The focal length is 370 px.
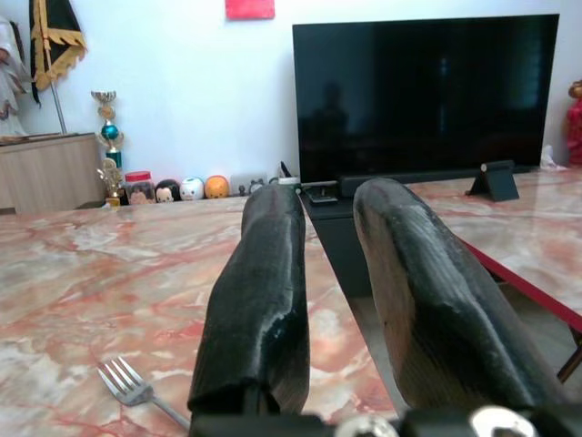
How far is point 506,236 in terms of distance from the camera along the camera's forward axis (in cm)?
57.9

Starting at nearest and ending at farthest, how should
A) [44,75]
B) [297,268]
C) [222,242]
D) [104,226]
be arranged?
[297,268] → [222,242] → [104,226] → [44,75]

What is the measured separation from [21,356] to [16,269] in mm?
283

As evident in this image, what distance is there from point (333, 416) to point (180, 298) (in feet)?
0.843

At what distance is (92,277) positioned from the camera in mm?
533

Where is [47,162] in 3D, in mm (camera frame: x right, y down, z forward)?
(-784, -158, 1186)

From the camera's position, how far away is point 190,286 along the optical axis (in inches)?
19.02

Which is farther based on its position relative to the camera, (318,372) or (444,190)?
(444,190)

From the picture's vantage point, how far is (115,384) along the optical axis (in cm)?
30.8

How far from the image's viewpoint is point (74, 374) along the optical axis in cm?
32.8

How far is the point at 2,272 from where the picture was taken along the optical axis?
0.574m

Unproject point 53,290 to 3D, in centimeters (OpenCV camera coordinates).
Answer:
(-32.2, 11.0, 49.7)

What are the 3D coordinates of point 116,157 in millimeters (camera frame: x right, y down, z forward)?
(-724, -229, 1539)

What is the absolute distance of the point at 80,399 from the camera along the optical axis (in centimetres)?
29.9

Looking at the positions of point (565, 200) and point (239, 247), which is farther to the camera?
point (565, 200)

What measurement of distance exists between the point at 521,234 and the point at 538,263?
0.366 ft

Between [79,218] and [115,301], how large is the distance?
19.68 inches

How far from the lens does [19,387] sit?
12.52 inches

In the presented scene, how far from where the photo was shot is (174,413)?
27.6 cm

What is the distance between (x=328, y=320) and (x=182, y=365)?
0.504 feet

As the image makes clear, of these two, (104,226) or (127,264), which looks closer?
(127,264)

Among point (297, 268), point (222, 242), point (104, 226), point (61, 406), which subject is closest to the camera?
point (297, 268)

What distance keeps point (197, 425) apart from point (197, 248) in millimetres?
586
